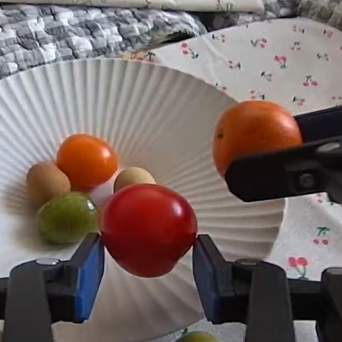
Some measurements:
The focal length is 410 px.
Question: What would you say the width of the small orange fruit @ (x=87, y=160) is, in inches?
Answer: 1.2 inches

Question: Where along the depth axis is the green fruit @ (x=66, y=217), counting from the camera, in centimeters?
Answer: 21.2 centimeters

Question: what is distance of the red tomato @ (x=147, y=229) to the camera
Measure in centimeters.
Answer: 13.9 centimeters

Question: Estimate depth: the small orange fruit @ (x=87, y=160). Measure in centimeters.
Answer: 24.1 centimeters

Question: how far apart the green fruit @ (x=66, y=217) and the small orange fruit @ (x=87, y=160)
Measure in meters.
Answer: 0.042 meters

